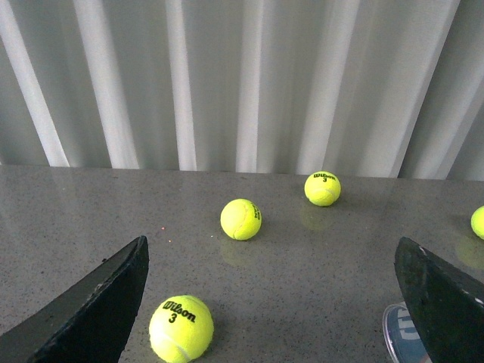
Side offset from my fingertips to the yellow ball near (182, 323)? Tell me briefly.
About 2.7 inches left.
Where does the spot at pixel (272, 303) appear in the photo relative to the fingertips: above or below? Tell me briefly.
The spot at pixel (272, 303) appears below the fingertips in the photo.
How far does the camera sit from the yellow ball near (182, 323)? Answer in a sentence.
It's roughly 12.0 inches from the lens.
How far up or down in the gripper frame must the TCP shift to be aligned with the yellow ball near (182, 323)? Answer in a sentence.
You need 8.0 inches down.
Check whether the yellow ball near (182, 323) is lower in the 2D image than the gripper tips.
Yes.
